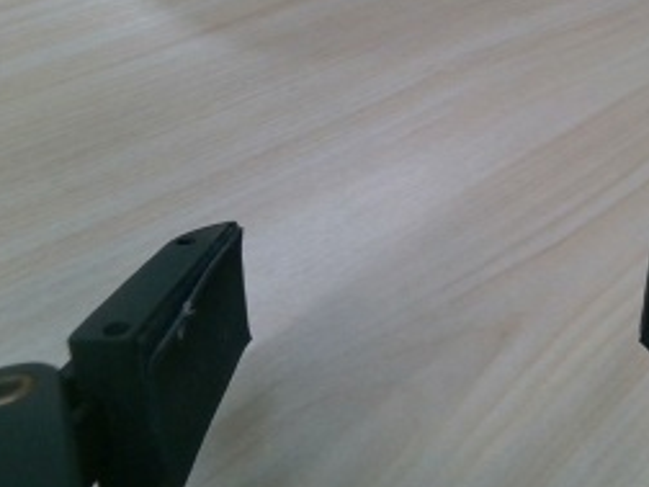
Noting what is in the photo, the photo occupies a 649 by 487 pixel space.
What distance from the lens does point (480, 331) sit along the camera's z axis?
0.460ft

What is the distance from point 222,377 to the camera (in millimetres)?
88

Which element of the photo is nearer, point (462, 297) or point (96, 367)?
point (96, 367)

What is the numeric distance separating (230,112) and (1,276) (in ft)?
0.23

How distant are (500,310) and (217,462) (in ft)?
0.25

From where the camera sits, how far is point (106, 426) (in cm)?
6.9

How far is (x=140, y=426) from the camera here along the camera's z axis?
0.07 m

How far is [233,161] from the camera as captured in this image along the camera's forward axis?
6.06 inches

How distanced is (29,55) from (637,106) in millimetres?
188

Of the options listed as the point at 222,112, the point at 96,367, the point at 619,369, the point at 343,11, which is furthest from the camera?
the point at 343,11

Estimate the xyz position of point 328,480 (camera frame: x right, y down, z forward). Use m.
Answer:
(0.001, 0.051, 0.124)

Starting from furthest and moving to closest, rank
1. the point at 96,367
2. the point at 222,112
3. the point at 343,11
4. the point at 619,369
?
1. the point at 343,11
2. the point at 222,112
3. the point at 619,369
4. the point at 96,367

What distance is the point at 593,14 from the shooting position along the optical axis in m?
0.19

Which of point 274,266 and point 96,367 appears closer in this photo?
point 96,367

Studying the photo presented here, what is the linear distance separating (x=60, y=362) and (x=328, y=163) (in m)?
0.08

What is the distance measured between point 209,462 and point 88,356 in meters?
0.07

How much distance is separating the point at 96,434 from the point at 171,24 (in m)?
0.14

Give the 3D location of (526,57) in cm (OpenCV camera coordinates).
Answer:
(6.9, -6.3, 18.1)

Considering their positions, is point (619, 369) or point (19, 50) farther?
point (19, 50)

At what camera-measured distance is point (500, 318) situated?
0.14 meters

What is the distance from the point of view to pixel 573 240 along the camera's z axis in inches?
6.05

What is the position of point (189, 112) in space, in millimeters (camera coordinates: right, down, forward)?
(-37, -37, 159)

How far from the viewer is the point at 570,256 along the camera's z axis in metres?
0.15
